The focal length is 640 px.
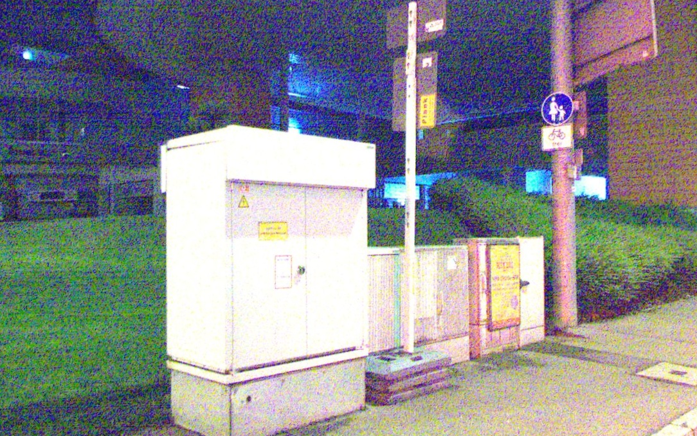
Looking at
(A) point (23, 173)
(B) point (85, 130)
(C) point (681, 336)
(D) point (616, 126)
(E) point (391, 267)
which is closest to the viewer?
(E) point (391, 267)

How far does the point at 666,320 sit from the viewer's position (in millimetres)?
9000

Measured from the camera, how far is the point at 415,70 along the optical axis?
17.5 feet

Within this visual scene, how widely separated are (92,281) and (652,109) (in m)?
24.4

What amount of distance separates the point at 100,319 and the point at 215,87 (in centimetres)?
4197

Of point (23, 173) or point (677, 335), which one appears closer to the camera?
point (677, 335)

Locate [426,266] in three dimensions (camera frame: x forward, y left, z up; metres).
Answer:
(5.95, -0.71, -0.43)

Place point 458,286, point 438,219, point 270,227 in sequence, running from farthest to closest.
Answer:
1. point 438,219
2. point 458,286
3. point 270,227

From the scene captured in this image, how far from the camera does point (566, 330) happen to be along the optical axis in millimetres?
8105

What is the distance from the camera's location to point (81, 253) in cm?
915

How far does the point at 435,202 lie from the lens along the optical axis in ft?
62.3

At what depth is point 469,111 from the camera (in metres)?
57.9

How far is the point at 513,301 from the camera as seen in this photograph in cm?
701

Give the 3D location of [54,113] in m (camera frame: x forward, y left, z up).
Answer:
(47.50, 22.63, 7.73)

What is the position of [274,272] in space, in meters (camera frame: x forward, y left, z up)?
(4.07, 0.48, -0.34)

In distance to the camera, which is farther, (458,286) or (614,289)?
(614,289)

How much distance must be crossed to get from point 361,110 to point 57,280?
50152 mm

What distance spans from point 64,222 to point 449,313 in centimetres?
908

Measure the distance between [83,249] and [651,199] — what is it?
75.1ft

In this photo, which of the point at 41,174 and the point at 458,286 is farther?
the point at 41,174

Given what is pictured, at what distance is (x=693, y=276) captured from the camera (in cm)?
1412

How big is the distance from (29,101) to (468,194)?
1964 inches

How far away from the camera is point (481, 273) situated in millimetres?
6670
